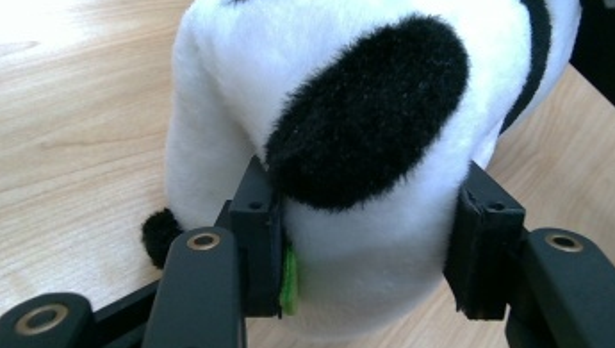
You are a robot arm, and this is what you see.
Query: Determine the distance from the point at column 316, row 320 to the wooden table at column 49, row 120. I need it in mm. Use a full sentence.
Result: The point at column 316, row 320 and the wooden table at column 49, row 120 are 157 mm apart.
